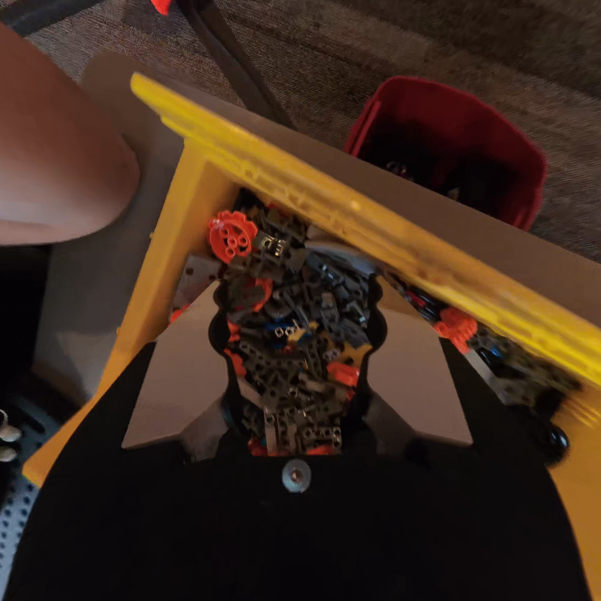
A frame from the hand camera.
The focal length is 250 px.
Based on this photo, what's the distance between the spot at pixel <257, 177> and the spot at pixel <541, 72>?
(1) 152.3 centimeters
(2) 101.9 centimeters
(2)
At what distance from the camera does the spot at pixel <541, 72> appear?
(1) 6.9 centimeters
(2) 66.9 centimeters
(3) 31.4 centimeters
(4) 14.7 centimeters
(2)
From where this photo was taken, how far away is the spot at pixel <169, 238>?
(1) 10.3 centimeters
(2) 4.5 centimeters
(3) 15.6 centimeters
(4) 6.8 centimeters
(3)
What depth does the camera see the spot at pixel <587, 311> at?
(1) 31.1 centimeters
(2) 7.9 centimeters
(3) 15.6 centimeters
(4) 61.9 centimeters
(3)
